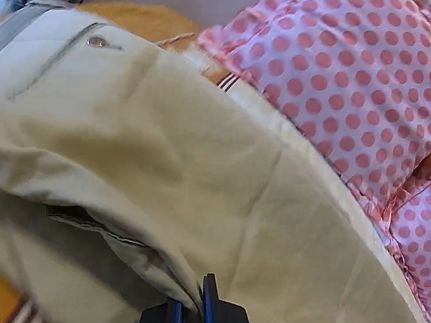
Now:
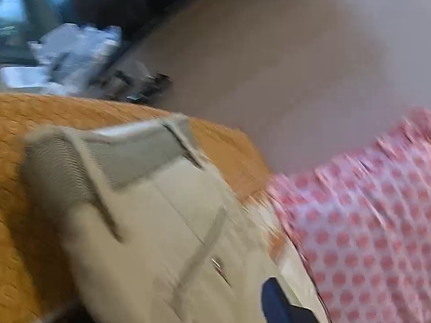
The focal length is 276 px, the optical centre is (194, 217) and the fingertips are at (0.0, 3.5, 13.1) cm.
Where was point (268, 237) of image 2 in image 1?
[200, 72]
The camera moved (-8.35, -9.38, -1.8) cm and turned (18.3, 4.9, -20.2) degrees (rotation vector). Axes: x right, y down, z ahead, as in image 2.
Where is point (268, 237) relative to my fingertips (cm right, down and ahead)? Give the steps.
Match in image 1: (200, 72)
Lens distortion: significant, but it mostly cancels in the depth
Corrected for the turn = (200, 72) rotated by (-18.3, -4.9, 20.2) degrees = (207, 176)
Parallax in x = 207 - 268 = -61 px
Pixels from centre = 207 - 194 = 13 px
Depth = (focal length * move right - pixels from centre * move ahead) / parallax = (276 * (-8.35) - 13 * (-1.8)) / (-61) = (-2304.6 - (-23.4)) / (-61) = -2281.2 / (-61) = 37.4 cm
Right of the camera: about 10.4 cm
Down from the camera: about 2.7 cm
From the fingertips = (right, down, depth) - fingertips = (10.4, 2.7, 37.4) - (0.0, 3.5, 13.1) = (10.4, -0.8, 24.3) cm
Between the fingers? no
